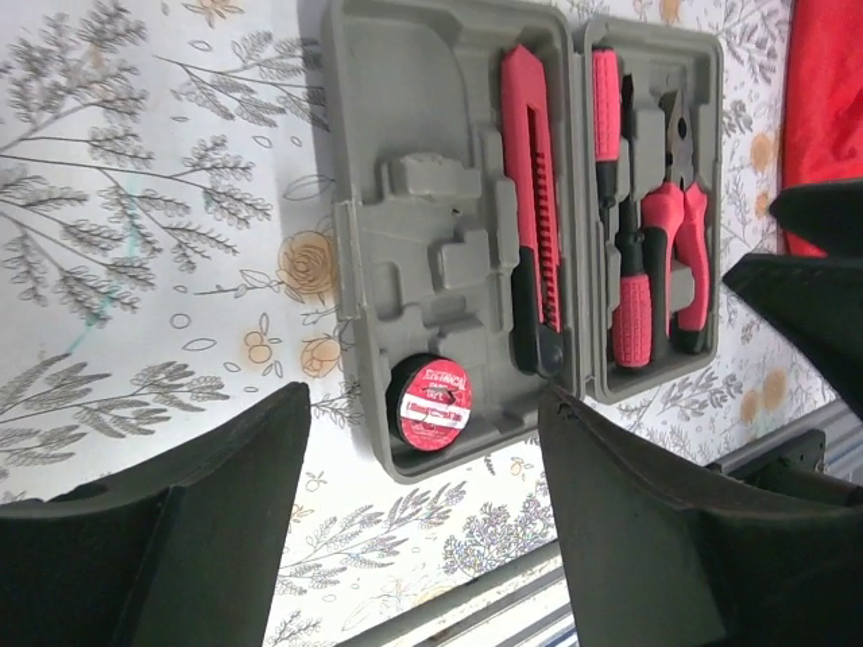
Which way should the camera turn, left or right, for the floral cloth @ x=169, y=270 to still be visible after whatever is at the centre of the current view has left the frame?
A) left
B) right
A
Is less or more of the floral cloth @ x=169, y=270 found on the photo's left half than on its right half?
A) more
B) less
A
